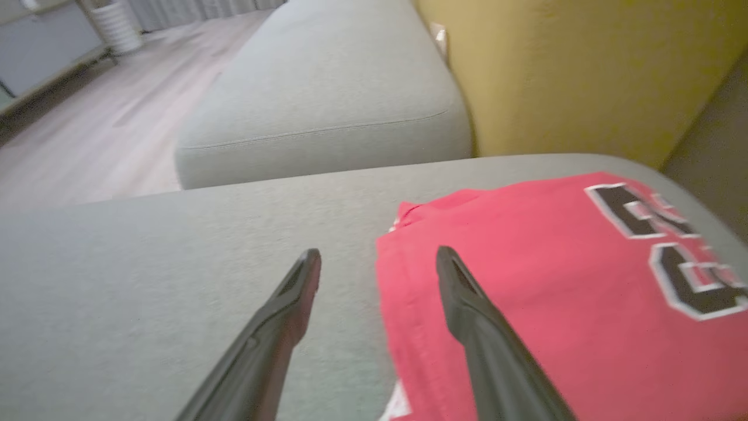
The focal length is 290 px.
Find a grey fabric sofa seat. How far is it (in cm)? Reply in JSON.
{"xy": [333, 98], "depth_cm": 50.1}
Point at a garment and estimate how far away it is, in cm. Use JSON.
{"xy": [616, 296], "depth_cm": 13.7}
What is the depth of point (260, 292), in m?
0.22
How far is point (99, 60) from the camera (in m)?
2.44
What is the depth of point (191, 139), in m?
0.51
